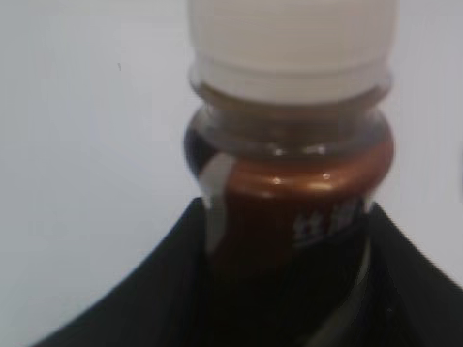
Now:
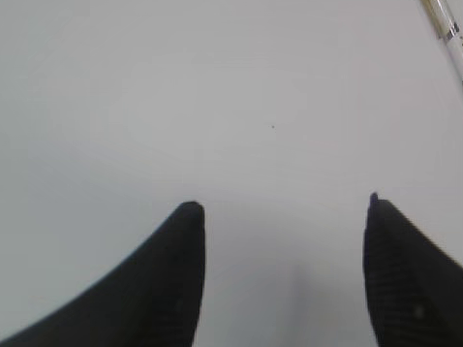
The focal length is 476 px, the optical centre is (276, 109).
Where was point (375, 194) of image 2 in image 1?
out of view
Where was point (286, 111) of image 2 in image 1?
out of view
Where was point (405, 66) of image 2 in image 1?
hidden
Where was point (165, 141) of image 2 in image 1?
out of view
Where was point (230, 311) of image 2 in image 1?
out of view
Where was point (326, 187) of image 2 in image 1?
out of view
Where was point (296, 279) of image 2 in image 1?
out of view
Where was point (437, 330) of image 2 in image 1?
on the gripper
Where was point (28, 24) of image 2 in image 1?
out of view
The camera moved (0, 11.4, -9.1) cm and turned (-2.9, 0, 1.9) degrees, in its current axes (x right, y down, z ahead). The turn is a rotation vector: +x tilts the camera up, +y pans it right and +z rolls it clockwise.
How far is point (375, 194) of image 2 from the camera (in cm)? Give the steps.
In image 1: out of view, so can't triangulate
Estimated depth ≈ 31.9 cm
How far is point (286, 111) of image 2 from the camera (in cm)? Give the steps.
In image 1: out of view, so can't triangulate
Estimated depth ≈ 32.4 cm
